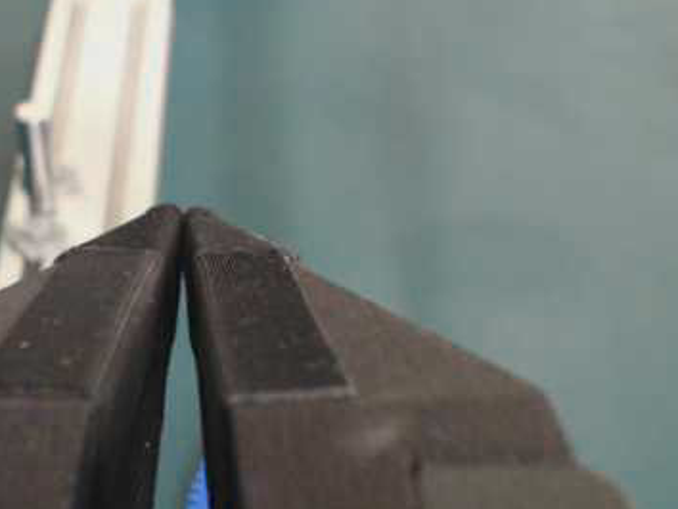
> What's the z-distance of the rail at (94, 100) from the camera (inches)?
23.6
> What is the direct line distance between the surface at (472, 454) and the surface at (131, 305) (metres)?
0.041
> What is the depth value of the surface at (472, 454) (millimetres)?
94
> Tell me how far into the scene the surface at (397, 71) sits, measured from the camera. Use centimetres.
67.4
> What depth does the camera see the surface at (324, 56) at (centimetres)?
68.1
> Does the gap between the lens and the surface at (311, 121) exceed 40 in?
no
